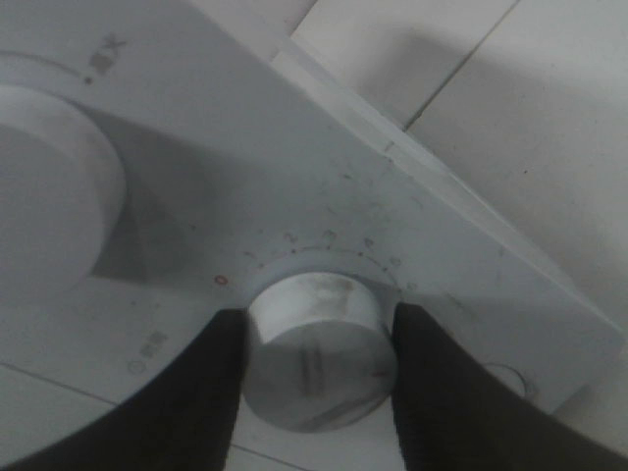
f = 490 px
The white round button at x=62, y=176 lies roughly 0.068 m from the fingertips.
